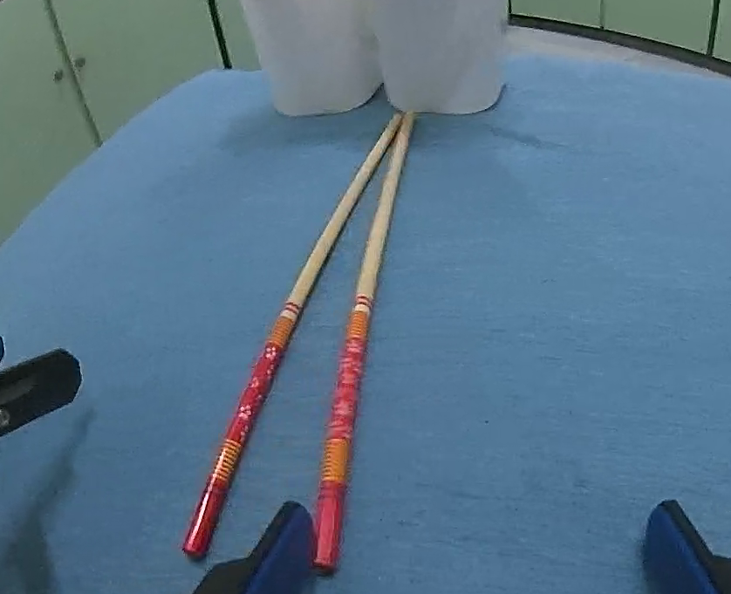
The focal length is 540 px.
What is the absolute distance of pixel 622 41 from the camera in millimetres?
1801

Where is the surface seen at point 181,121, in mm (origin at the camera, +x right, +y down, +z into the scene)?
(-146, -136, 382)

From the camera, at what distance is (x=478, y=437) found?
13.9 centimetres

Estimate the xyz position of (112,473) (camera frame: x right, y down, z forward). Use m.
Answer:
(-0.086, 0.053, 0.157)

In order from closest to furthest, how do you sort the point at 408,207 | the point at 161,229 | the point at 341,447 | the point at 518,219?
1. the point at 341,447
2. the point at 518,219
3. the point at 408,207
4. the point at 161,229

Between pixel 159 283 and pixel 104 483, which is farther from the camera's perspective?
pixel 159 283

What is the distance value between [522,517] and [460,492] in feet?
0.058

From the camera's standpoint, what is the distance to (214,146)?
0.323 m

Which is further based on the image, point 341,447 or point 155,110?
point 155,110

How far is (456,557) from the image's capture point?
116 mm

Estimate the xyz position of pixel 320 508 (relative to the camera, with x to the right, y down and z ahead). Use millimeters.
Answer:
(-13, 53, 129)

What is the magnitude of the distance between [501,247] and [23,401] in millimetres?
176

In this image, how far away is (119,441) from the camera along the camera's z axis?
166mm

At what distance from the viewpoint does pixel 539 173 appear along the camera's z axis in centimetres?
22.9

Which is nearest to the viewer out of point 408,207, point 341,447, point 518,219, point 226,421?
point 341,447

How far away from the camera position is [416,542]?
0.121 meters

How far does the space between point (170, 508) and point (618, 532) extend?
125mm

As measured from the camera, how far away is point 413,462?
5.41 inches

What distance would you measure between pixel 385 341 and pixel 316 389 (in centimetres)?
2.7

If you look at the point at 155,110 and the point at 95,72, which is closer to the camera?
the point at 155,110

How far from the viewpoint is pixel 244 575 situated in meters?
0.081

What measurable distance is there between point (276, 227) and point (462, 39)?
0.135m

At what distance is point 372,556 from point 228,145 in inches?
10.52
